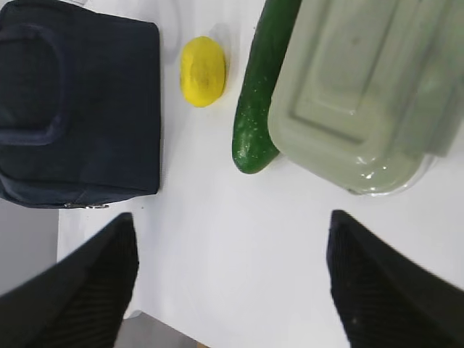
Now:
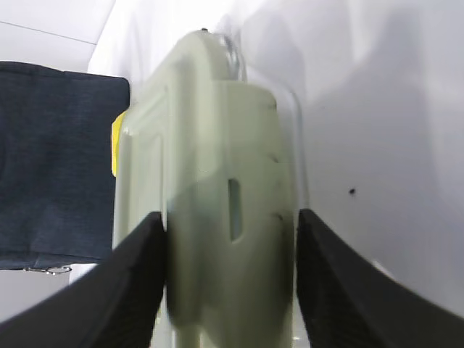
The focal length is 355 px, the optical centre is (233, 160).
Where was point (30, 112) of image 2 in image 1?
[79, 47]
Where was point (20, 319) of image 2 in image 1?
on the gripper
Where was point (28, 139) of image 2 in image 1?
[80, 72]
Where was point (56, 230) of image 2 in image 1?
[106, 162]
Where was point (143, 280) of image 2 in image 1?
on the gripper
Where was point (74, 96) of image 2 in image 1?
[114, 36]
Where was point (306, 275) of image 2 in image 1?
on the gripper
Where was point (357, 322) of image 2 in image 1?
on the gripper
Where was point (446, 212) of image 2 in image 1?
out of view
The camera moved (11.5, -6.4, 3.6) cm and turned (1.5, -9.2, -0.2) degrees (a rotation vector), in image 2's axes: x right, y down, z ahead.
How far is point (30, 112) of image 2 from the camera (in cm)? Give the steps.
Same point in image 1: (79, 47)
Lens distortion: small
With the camera's turn undone = (79, 47) rotated by (-1.5, 9.2, 0.2) degrees = (144, 62)
Shift in x = 144 - 30 = 114 px
Pixels from centre = 144 - 233 = -89 px
Depth = (focal length * move right - pixels from centre * move ahead) / shift = (355 * 11.5 - (-89) * 3.6) / 114 = (4082.5 - (-320.4)) / 114 = 4402.9 / 114 = 38.6 cm
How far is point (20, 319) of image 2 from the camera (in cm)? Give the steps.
Same point in image 1: it moves with the camera, so can't triangulate
Estimated depth ≈ 6.3 cm
